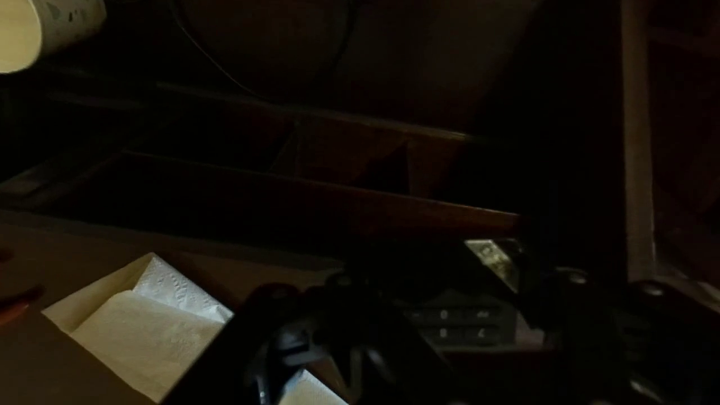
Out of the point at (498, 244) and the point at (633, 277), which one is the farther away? the point at (633, 277)
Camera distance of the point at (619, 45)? ~29.1 centimeters
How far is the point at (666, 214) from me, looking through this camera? ~84.3 centimeters
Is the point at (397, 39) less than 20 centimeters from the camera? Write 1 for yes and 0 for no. 0
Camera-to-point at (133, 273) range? ~23.6 centimeters
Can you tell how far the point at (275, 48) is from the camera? ~42.1 centimeters
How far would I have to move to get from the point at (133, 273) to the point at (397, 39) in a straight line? ~31.6 centimeters
